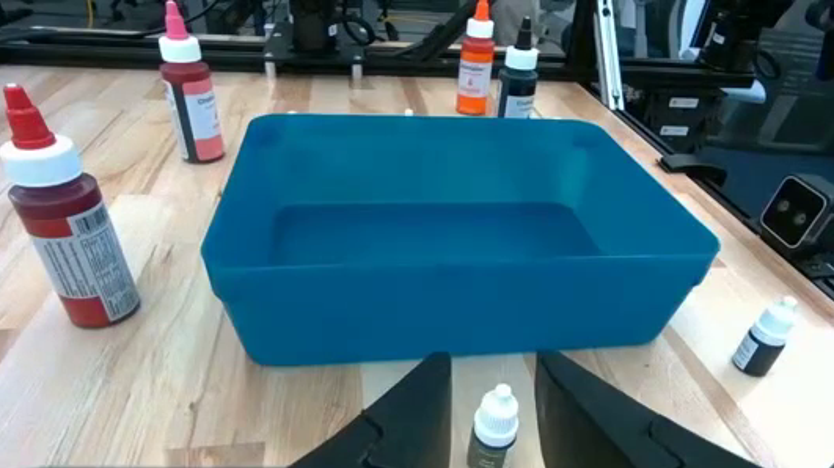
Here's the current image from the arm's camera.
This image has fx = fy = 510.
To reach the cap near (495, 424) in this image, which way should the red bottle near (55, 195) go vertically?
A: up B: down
B: down
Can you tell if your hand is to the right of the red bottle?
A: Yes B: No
A: Yes
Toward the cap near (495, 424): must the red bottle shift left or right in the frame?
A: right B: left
A: right
